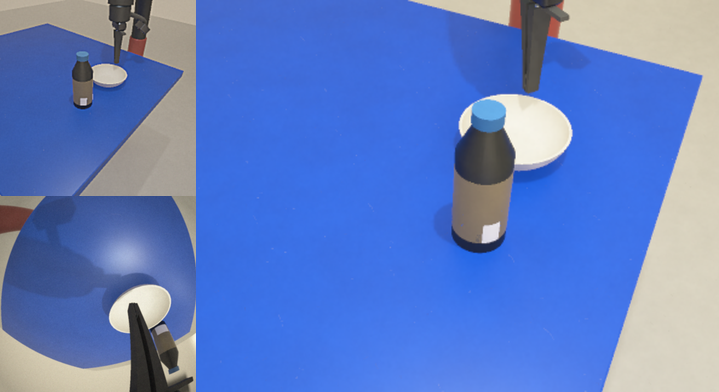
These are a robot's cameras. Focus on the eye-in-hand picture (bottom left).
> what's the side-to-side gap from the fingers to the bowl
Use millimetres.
About 58 millimeters to the right, I think.
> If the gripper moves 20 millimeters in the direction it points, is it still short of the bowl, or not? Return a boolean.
True
